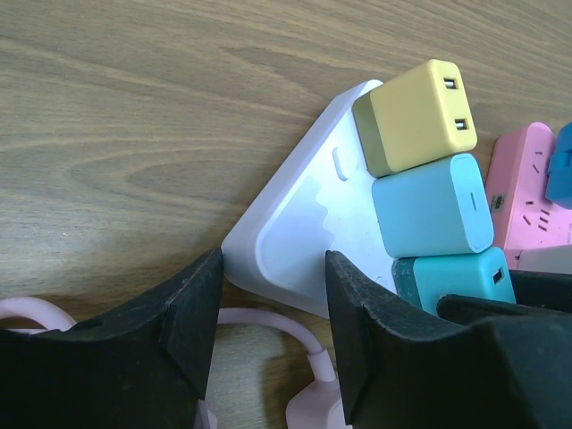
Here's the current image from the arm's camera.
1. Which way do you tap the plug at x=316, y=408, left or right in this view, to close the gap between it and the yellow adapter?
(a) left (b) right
(b) right
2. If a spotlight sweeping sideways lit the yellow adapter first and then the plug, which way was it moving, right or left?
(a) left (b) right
(a) left
